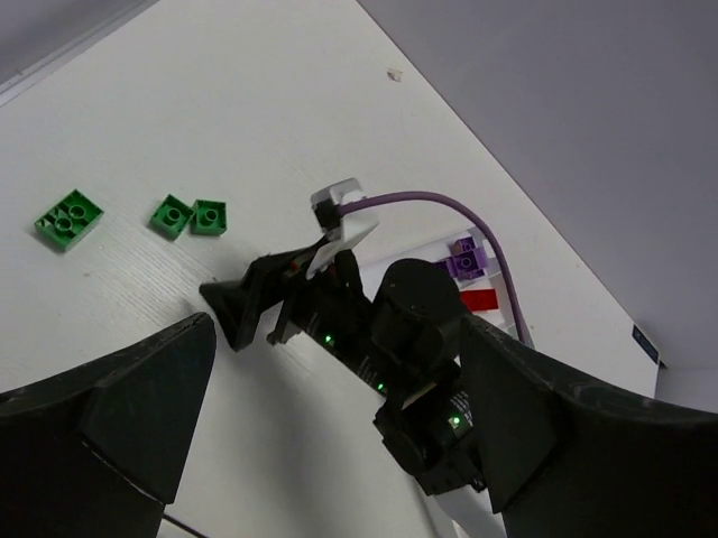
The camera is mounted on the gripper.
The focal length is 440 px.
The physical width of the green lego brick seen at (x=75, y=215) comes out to 5.1 centimetres.
